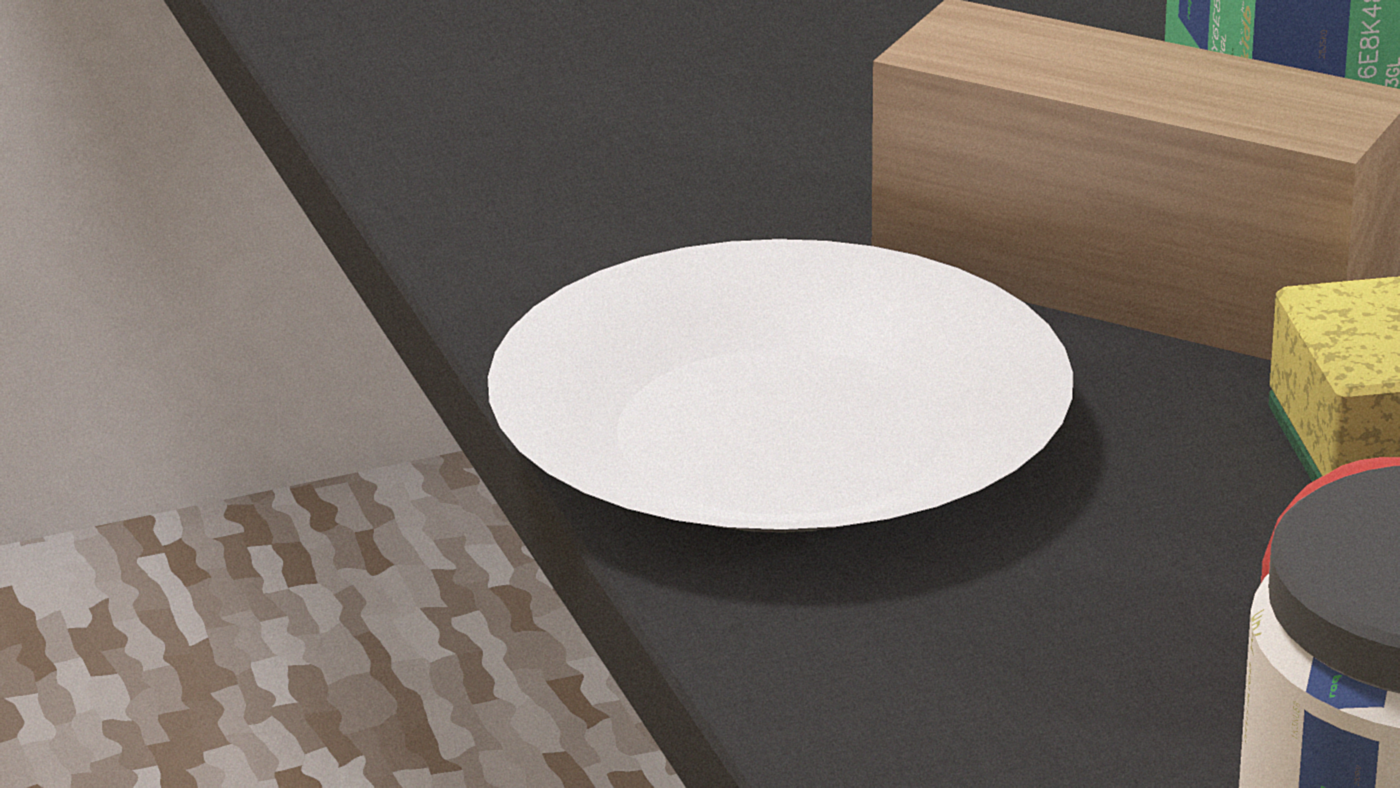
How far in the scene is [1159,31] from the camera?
139.2cm

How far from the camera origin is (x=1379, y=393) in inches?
42.94

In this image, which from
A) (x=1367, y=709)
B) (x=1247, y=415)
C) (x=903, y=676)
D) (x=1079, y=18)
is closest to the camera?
(x=1367, y=709)

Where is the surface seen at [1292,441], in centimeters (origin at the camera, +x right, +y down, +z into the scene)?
(17.2, 1.4, 113.8)

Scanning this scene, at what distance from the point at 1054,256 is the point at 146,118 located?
1.175 meters

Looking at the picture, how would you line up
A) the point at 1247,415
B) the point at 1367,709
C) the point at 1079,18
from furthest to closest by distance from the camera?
the point at 1079,18
the point at 1247,415
the point at 1367,709

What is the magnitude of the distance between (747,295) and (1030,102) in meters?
0.104

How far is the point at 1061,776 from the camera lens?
1000mm

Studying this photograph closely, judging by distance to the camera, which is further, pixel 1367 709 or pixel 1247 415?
pixel 1247 415

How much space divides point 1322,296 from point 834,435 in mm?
147

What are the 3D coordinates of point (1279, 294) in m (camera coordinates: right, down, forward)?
(0.168, -0.029, 1.140)

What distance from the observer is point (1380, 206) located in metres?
1.174

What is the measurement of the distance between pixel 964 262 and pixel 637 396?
0.125 meters

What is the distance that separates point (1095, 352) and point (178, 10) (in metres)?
0.443

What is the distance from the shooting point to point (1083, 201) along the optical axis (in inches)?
46.94

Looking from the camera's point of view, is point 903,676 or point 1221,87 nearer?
point 903,676

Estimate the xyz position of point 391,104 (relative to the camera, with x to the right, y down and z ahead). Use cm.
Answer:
(-10.6, -9.9, 134.9)

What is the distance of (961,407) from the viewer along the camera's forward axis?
115.0cm

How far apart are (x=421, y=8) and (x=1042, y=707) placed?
0.488 metres

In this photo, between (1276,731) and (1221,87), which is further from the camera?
(1221,87)

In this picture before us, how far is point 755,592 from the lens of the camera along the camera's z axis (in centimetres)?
107.7

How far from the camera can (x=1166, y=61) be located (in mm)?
1203

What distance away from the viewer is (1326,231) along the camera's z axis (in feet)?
3.792
